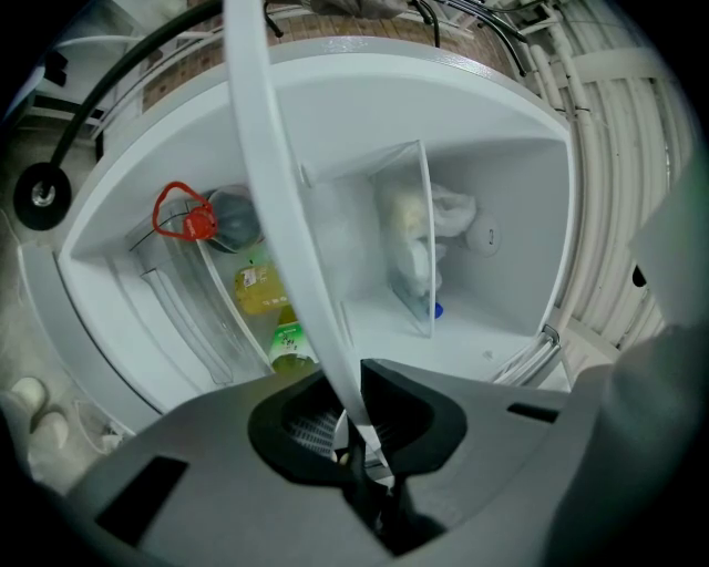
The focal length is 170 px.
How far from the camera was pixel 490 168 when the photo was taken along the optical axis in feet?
0.87

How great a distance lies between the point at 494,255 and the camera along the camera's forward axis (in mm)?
358

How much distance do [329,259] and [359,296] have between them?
16.2cm

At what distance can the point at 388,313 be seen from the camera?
46.8cm

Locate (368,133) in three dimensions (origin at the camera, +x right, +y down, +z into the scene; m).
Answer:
(0.017, -0.184, 0.168)

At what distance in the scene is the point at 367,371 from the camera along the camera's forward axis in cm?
8.9

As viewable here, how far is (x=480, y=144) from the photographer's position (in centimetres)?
22.4

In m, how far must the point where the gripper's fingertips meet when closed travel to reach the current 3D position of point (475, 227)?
0.33

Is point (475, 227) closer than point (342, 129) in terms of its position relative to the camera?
No

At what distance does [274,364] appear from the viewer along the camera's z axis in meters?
0.28

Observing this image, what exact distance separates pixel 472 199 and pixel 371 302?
1.240 ft

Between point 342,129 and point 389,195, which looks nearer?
point 342,129

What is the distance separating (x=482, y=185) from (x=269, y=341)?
578 millimetres

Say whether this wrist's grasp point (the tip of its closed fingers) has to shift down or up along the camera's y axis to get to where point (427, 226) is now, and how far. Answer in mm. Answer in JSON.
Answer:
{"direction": "up", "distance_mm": 171}

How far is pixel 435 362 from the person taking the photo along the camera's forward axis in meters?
0.31

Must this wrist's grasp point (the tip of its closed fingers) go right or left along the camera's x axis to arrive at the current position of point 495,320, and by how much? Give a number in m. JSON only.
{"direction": "right", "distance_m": 0.355}

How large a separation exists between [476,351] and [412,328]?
0.16 meters

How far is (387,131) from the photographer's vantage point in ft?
0.56

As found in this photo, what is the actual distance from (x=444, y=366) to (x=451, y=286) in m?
0.30

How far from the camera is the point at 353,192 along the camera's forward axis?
1.317 feet

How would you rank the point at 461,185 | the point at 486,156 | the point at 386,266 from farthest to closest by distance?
1. the point at 386,266
2. the point at 461,185
3. the point at 486,156

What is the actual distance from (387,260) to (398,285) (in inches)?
3.21

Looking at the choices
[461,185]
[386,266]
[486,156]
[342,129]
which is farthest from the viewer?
[386,266]

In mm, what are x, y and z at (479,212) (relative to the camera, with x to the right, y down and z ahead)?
(248, -137, 275)

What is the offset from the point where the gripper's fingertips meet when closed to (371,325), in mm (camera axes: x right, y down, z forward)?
(38, 68, 336)

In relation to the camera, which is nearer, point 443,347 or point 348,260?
point 443,347

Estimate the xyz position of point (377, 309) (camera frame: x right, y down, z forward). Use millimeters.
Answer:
(67, 85, 487)
